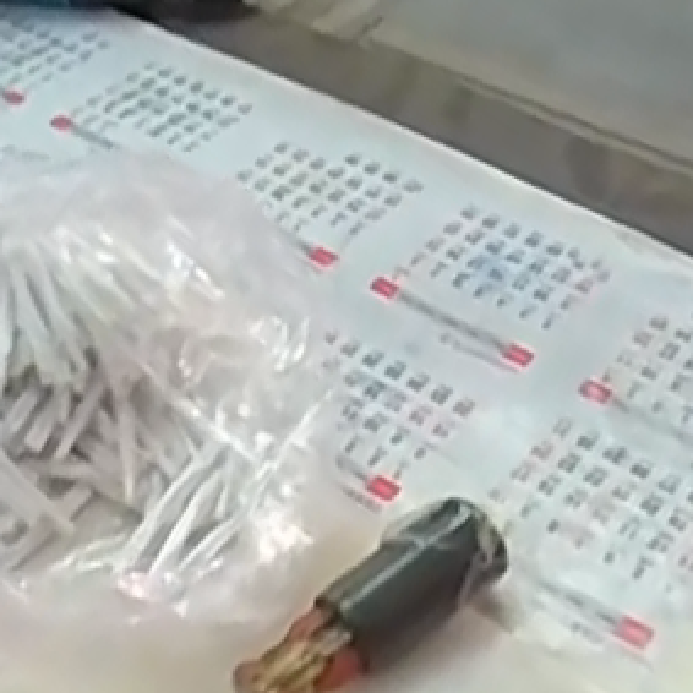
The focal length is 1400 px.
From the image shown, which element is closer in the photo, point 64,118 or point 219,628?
point 219,628

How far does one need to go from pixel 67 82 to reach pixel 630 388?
0.278m

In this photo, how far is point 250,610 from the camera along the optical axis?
1.142ft

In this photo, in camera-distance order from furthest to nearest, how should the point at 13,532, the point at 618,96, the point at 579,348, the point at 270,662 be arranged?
the point at 618,96 → the point at 579,348 → the point at 13,532 → the point at 270,662

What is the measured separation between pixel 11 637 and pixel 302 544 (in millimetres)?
74

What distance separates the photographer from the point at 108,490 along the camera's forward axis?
16.02 inches

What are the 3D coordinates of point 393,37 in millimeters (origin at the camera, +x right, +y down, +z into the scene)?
(21, -135, 603)

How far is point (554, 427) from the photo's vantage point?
43.0 cm

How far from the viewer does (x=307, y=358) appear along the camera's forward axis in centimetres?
39.3

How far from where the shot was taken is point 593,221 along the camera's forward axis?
19.44 inches

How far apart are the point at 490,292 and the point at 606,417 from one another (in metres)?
0.068

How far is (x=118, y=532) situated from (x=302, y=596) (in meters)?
0.071

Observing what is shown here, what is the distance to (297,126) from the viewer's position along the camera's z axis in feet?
1.800

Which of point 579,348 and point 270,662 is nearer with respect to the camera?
point 270,662

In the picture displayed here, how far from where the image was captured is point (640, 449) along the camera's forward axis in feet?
1.377

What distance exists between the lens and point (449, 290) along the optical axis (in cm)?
48.0

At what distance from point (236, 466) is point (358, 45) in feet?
0.886

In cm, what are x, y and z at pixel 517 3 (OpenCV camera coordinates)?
(7.8, -15.5, 62.5)

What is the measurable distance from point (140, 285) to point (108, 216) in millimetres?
24

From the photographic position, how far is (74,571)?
38.2cm

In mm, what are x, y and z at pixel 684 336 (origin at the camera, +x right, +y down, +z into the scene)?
(108, -4, 457)

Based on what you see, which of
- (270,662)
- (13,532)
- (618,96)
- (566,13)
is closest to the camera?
(270,662)

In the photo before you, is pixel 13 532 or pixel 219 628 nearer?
pixel 219 628
